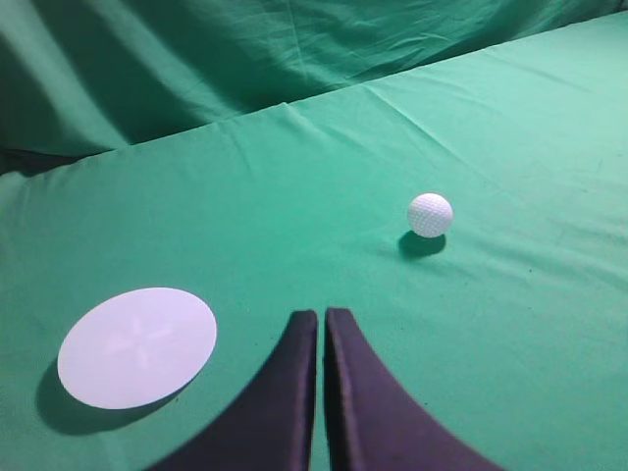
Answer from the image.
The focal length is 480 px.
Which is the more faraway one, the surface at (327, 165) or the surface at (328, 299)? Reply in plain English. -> Ranking the surface at (327, 165) and the surface at (328, 299) by depth, the farther comes out as the surface at (327, 165).
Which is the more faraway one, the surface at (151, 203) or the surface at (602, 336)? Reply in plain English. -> Ranking the surface at (151, 203) and the surface at (602, 336) by depth, the farther comes out as the surface at (151, 203).
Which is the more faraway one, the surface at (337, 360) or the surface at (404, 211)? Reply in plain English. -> Ranking the surface at (337, 360) and the surface at (404, 211) by depth, the farther comes out as the surface at (404, 211).
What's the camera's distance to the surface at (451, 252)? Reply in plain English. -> The surface at (451, 252) is at a depth of 0.424 m.
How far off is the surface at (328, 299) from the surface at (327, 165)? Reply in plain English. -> The distance separating the surface at (327, 165) and the surface at (328, 299) is roughly 0.226 m.
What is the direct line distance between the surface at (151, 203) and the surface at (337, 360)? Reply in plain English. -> Going straight from the surface at (151, 203) to the surface at (337, 360) covers 0.517 m.
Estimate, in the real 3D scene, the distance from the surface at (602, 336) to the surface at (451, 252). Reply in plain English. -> The direct distance between the surface at (602, 336) and the surface at (451, 252) works out to 0.129 m.
